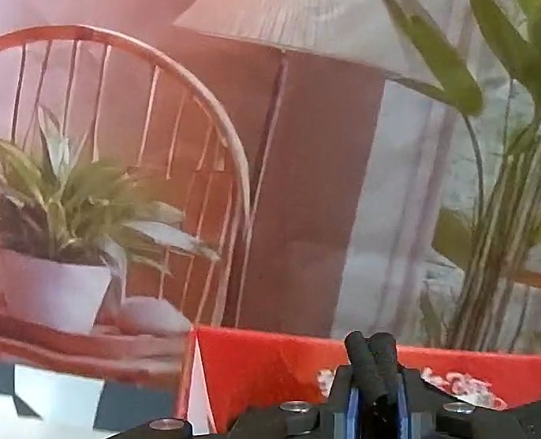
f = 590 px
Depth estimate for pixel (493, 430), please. ~8.8 cm.
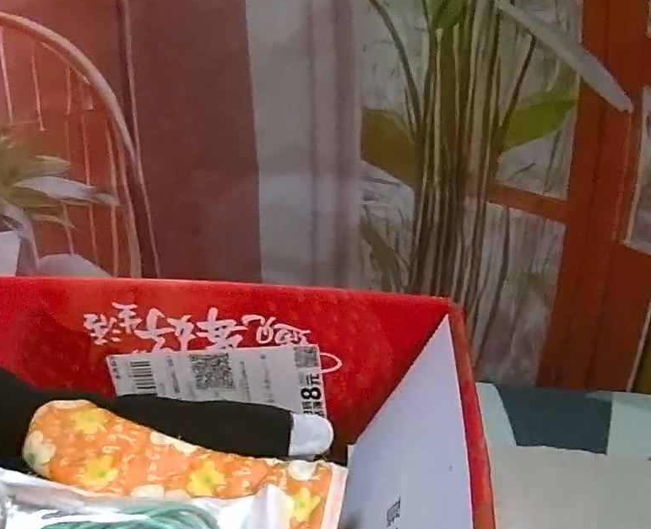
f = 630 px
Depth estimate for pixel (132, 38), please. ~56.8 cm.
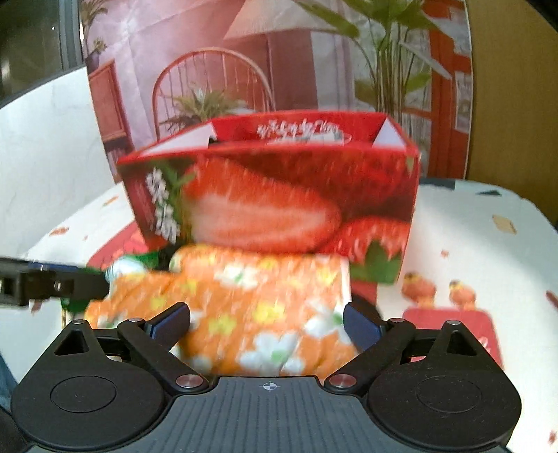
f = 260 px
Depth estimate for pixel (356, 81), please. ~54.3 cm.
